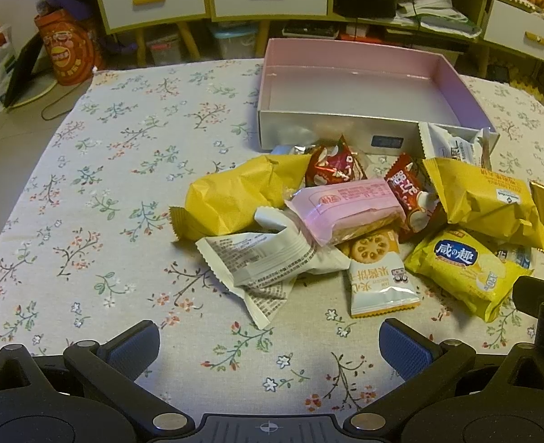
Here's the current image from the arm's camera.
Okay, the spot at (207, 177) versus the spot at (141, 66): which one's closer to the camera? the spot at (207, 177)
Which lies at a shorter distance from the camera: the spot at (92, 43) or the spot at (416, 197)? the spot at (416, 197)
How far into the scene is the spot at (430, 253), counting from the camera? 23.1cm
What's the distance from my viewpoint to the spot at (310, 259)? 21.3cm
Kindly provide the distance between the spot at (430, 253) and the spot at (51, 329). 30.5cm
What distance separates the spot at (51, 329) from the camera? 22.4cm
Can you estimate how far the spot at (310, 259) is from the spot at (416, 197)? 10.4cm
